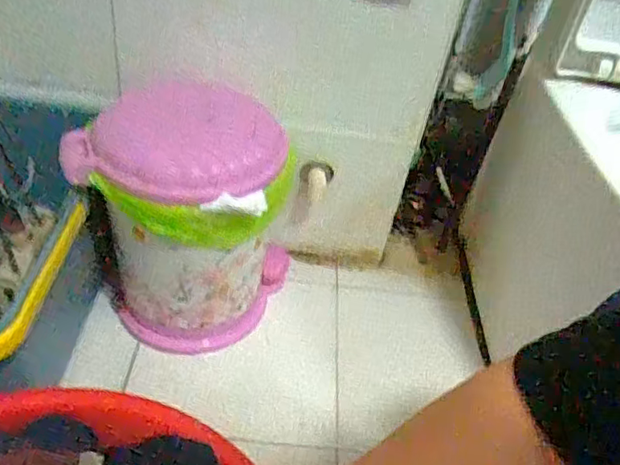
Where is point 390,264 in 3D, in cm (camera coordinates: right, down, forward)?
(14.9, 5.8, 104.6)

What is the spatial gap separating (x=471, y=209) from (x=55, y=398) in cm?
69.8

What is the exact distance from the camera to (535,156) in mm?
884

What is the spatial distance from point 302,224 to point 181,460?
0.51 m

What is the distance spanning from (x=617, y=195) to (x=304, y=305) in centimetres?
51.5

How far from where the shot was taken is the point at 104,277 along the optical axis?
819 millimetres

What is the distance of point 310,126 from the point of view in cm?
85.1

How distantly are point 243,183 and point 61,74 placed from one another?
14.39 inches

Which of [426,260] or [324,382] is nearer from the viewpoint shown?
[324,382]

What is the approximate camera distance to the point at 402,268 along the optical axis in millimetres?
1045

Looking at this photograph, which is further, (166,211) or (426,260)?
(426,260)

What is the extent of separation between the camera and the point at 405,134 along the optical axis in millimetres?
878

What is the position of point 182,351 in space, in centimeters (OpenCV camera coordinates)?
(-19.5, 18.3, 87.3)

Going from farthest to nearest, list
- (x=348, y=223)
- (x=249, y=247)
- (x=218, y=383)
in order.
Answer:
(x=348, y=223) → (x=218, y=383) → (x=249, y=247)

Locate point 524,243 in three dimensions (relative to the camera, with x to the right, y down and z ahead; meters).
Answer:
(0.375, 0.019, 0.996)

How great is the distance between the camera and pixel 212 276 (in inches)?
29.68

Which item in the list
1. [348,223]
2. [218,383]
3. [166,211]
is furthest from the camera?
[348,223]

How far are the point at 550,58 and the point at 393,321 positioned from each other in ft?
1.59

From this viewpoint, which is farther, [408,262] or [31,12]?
[408,262]

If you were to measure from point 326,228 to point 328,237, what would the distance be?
19 mm

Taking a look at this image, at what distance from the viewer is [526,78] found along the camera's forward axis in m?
0.78

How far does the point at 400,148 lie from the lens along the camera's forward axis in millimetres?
905

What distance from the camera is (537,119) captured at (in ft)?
2.69
